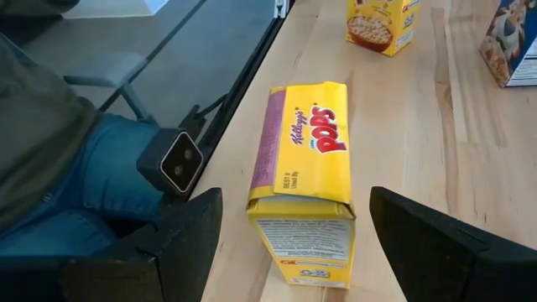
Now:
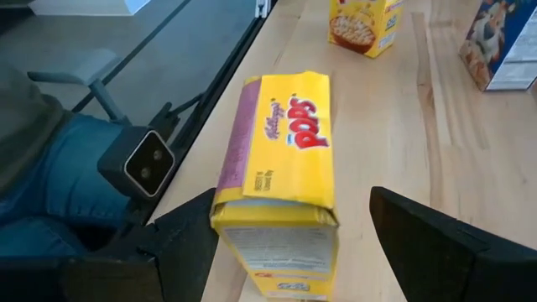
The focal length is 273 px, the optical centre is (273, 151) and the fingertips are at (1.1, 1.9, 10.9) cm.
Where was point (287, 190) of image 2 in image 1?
[311, 188]
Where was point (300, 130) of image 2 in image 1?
[321, 136]
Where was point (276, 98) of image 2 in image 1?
[299, 107]
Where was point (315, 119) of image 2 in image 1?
[334, 125]
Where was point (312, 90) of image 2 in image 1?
[331, 99]
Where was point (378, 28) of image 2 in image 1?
[396, 28]
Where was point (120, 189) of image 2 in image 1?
[156, 185]
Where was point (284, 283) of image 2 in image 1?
[306, 270]
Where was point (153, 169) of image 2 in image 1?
[184, 167]
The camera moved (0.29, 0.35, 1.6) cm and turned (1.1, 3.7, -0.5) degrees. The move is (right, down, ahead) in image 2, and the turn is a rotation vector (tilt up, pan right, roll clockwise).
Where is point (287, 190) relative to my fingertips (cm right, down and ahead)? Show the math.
In image 1: (311, 188)
Lens distortion: small
Without the rotation = (311, 188) rotated by (-1.1, -3.7, 0.5) degrees = (293, 193)
Disparity in x = 293 - 287 = 6 px, too small to triangulate
Estimated depth ≈ 8.3 cm
Right of the camera = (x - centre x) · depth / focal length = (287 - 273) · 8.3 / 273 = 0.4 cm
Down from the camera = (y - centre y) · depth / focal length = (190 - 151) · 8.3 / 273 = 1.2 cm
From the fingertips = (right, down, depth) - fingertips = (0.4, 1.2, 8.3) - (1.1, 1.9, 10.9) = (-0.7, -0.7, -2.6) cm
Would closing now pinch that exact spot? maybe
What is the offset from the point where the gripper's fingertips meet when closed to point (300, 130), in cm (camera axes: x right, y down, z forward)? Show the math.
In image 1: (321, 136)
Lens distortion: small
Without the rotation = (321, 136) rotated by (-1.1, -3.7, 0.5) degrees = (303, 142)
Disparity in y = 142 - 130 = 12 px
Pixels from centre = 142 - 151 = -9 px
Depth = (focal length · move down - pixels from centre · move ahead) / disparity = (273 · 0.35 - (-9) · 1.6) / 12 = (95.55 - (-14.4)) / 12 = 109.95 / 12 = 9.2 cm
Right of the camera = (x - centre x) · depth / focal length = (300 - 273) · 9.2 / 273 = 0.9 cm
Down from the camera = (y - centre y) · depth / focal length = (130 - 151) · 9.2 / 273 = -0.7 cm
From the fingertips = (right, down, depth) - fingertips = (0.9, -0.7, 9.2) - (1.1, 1.9, 10.9) = (-0.2, -2.6, -1.7) cm
Would closing now pinch that exact spot? no
